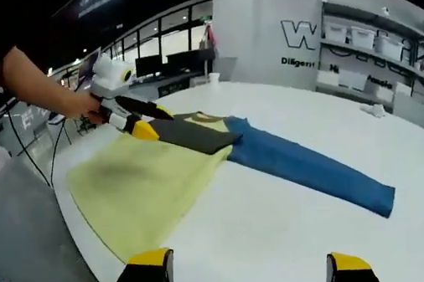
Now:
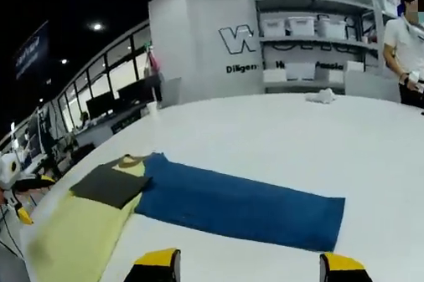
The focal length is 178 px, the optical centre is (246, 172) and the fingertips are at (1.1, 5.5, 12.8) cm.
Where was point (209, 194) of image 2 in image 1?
[299, 159]
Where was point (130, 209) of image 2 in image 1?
[222, 156]
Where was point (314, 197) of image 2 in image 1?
[373, 181]
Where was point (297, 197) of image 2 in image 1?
[361, 177]
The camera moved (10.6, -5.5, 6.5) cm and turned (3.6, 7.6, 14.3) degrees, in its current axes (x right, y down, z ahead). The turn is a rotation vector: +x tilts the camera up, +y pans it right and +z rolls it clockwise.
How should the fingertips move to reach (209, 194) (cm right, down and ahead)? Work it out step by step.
Match in image 1: (299, 159)
Lens distortion: small
Corrected for the turn = (299, 159) rotated by (-3.6, -7.6, -14.3) degrees = (271, 161)
Parallax in x = 271 - 209 = 62 px
Pixels from centre = 271 - 246 = 25 px
Depth = (focal length × move right - pixels from centre × move ahead) / parallax = (178 × 10.6 - 25 × 6.5) / 62 = (1886.8 - 162.5) / 62 = 1724.3 / 62 = 27.8 cm
Right of the camera ≈ -5.8 cm
Down from the camera ≈ 3.6 cm
From the fingertips = (right, down, depth) - fingertips = (-5.8, 3.6, 27.8) - (1.1, 5.5, 12.8) = (-6.9, -1.9, 15.0) cm
Would closing now pinch that exact spot? no
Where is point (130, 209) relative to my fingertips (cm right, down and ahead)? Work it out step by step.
Match in image 1: (222, 156)
Lens distortion: too large to triangulate
Estimated depth ≈ 24.5 cm
Right of the camera ≈ -19.3 cm
Down from the camera ≈ 6.2 cm
From the fingertips = (right, down, depth) - fingertips = (-19.3, 6.2, 24.5) - (1.1, 5.5, 12.8) = (-20.4, 0.7, 11.7) cm
Would closing now pinch that exact spot? no
